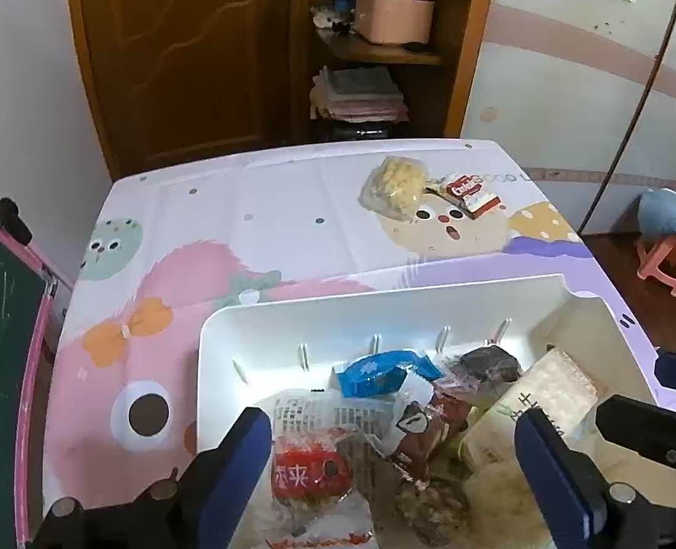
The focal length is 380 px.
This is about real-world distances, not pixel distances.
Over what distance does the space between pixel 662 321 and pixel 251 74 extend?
1.979 metres

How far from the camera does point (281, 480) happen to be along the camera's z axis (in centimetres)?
19.8

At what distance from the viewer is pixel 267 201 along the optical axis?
1.592 ft

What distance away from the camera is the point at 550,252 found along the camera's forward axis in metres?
0.427

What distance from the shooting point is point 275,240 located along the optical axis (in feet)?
1.423

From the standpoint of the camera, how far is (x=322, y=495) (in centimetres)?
19.1

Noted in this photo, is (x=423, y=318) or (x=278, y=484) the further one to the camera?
(x=423, y=318)

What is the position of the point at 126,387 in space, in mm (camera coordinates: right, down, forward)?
(-203, 99, 309)

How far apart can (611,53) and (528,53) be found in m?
0.333

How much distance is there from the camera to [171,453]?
268mm

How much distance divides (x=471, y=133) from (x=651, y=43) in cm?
77.8

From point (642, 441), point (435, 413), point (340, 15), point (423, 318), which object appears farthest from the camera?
point (340, 15)

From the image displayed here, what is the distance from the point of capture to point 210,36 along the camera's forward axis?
1.204 meters

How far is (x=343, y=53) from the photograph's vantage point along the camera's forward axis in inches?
35.37

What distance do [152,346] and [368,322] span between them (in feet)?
0.703

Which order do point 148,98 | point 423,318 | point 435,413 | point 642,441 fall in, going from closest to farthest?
point 642,441 < point 435,413 < point 423,318 < point 148,98

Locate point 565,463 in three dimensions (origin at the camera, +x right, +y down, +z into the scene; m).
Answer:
(0.055, 0.045, 0.072)

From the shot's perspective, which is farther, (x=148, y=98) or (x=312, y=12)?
(x=148, y=98)

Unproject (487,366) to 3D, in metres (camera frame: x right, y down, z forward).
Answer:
(0.117, 0.072, 0.278)

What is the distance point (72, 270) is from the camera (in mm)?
1133

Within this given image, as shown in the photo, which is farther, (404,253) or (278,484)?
(404,253)

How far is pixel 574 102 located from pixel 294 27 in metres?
1.027

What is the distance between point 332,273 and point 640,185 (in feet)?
5.419
